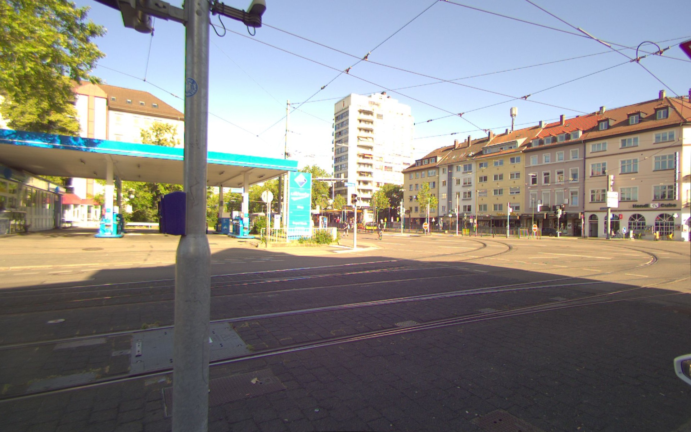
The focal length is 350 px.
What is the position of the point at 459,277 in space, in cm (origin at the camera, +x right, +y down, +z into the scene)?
(263, 134, 835)

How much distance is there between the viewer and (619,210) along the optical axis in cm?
5059

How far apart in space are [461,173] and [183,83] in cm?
7858

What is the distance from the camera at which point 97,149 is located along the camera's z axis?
734 inches

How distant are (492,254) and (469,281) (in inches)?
276

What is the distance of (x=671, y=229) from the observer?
4565 centimetres

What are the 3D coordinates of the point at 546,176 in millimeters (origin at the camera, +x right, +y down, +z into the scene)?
(33393, -6724, 59603)

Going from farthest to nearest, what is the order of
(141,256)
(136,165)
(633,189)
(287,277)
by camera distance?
(633,189) > (136,165) > (141,256) > (287,277)

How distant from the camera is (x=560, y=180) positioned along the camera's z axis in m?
57.7

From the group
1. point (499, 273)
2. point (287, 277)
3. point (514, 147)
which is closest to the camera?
point (287, 277)

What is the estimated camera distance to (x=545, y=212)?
5860 centimetres

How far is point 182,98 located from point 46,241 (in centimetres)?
1891

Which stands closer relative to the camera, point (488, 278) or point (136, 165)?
point (488, 278)

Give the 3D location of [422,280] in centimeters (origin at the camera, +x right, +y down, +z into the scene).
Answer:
(164, 133, 786)

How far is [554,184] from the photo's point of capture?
5864 cm

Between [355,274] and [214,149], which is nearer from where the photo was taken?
[355,274]

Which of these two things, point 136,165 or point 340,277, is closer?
point 340,277

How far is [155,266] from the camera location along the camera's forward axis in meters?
10.3

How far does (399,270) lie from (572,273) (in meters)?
4.79

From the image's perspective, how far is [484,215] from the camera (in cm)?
6878

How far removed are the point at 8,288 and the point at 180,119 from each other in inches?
298

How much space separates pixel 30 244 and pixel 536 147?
66.4 metres

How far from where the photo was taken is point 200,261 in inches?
472
